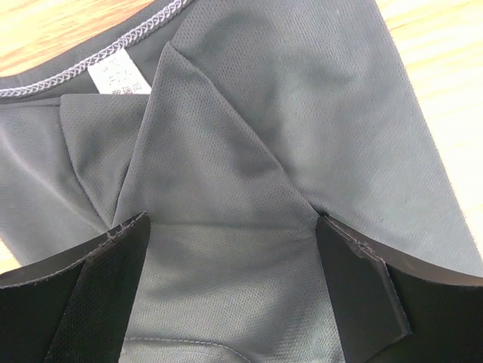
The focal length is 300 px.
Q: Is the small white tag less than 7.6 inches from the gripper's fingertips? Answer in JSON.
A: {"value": true}
